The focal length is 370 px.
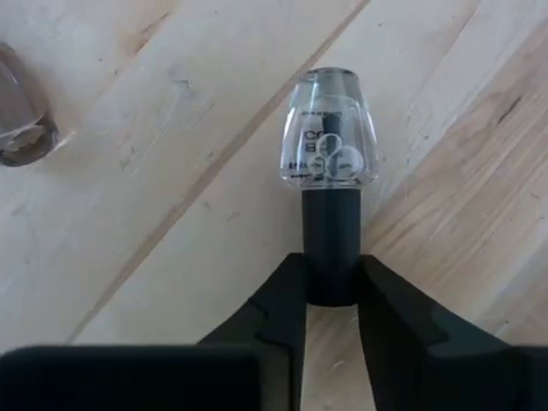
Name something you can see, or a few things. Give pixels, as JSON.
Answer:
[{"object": "clear nail polish bottle", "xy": [328, 129]}]

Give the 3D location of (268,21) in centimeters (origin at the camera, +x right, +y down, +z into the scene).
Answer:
(-0.1, -4.8, 9.7)

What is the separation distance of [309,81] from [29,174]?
3.13 inches

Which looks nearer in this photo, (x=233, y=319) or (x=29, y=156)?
(x=233, y=319)

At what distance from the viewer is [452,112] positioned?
0.304ft

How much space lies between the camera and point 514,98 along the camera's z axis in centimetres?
9.1

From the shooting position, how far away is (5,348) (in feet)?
0.346

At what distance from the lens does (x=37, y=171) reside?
104mm

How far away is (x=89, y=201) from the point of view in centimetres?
10.3

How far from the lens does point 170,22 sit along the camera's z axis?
100mm

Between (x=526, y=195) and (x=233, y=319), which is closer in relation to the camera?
(x=233, y=319)

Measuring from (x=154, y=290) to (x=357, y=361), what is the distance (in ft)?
0.188

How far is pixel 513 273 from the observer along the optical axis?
9.2 cm

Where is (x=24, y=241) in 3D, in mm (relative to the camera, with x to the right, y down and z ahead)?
(-68, 10, 105)

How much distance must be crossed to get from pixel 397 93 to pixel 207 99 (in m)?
0.050

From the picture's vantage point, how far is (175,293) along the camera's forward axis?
0.330 ft

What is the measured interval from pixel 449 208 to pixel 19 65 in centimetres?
11.7

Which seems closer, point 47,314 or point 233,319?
point 233,319
